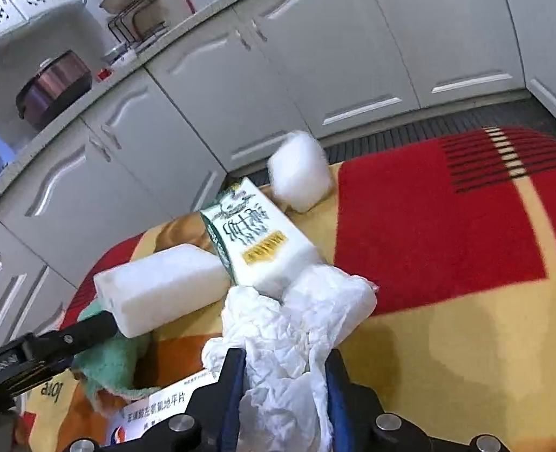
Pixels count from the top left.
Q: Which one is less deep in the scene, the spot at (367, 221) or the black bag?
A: black bag not found
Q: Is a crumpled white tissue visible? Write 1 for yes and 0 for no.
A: 1
